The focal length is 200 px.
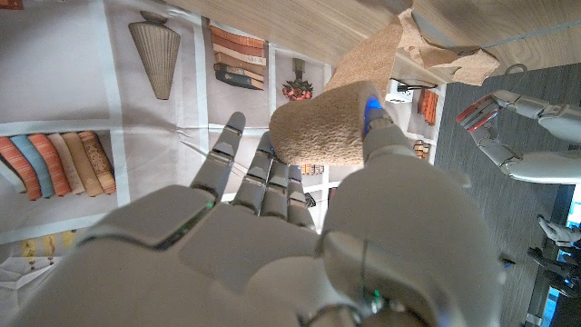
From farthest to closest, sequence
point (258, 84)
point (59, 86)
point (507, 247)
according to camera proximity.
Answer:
point (507, 247) > point (258, 84) > point (59, 86)

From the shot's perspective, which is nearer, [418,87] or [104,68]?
[104,68]

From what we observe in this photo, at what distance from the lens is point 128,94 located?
0.380 meters

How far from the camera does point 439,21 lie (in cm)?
35.9

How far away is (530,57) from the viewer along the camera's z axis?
45.4 centimetres

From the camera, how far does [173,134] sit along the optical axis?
1.385 feet

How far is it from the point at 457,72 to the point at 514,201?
137.3cm

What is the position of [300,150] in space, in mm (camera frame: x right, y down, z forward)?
(4, -12, 125)

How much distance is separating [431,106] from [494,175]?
3.388 ft

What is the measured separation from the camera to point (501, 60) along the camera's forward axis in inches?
18.69

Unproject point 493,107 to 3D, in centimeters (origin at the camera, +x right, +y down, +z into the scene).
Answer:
(30.2, -8.8, 30.5)

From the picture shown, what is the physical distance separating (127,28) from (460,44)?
0.648 m

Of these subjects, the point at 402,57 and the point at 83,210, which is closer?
the point at 83,210

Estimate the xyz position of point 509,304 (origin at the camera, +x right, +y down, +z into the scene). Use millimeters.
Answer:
(1444, 829, 1352)

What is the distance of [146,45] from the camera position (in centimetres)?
37.2

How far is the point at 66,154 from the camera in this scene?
0.345 m

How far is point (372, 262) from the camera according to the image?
53mm

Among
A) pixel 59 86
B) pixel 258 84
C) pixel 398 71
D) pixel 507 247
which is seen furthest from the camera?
pixel 507 247

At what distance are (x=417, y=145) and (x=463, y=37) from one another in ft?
1.644

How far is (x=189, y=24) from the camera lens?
0.399m

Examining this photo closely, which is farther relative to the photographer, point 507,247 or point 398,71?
point 507,247

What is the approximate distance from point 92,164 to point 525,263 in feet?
7.063

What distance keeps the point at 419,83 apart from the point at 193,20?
2.255 ft
